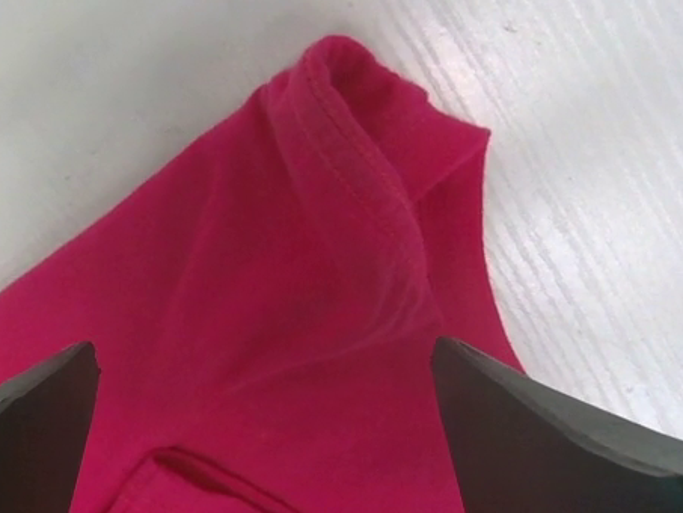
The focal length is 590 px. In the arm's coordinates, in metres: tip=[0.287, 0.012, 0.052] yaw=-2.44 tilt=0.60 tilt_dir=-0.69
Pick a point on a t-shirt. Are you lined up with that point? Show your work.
T-shirt: pixel (264, 296)
Spot straight below the gripper: (277, 313)
Gap right in the image ≈ -0.005 m
Gap up in the image ≈ 0.005 m
Image right, in the arm's axes = (cos(yaw), sin(yaw)) = (cos(-2.44), sin(-2.44)) = (-0.764, -0.645)
Image up, in the arm's axes = (-sin(yaw), cos(yaw)) = (0.645, -0.764)
Move = gap right × image right + gap up × image up = -0.005 × (-0.764, -0.645) + 0.005 × (0.645, -0.764) = (0.007, -0.001) m
Goal = tip + move = (0.287, 0.012) + (0.007, -0.001) = (0.294, 0.011) m
Length of the move = √(0.007² + (-0.001)²) = 0.007 m
Lined up (within 0.02 m)? 0.007 < 0.02, so yes
